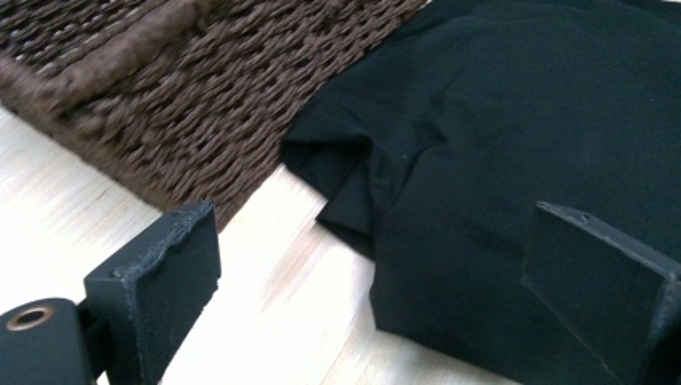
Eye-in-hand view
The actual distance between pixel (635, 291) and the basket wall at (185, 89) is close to 16 centimetres.
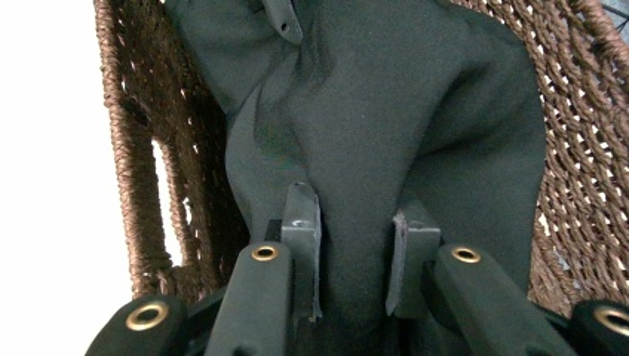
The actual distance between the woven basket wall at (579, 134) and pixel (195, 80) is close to 30 centimetres.
